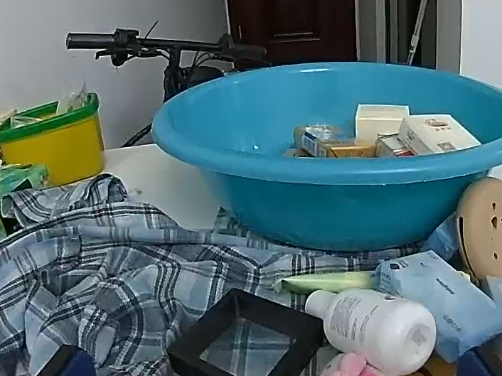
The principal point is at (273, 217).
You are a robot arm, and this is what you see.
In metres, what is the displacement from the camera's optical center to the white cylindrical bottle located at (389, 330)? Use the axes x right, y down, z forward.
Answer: (0.055, 0.052, 0.202)
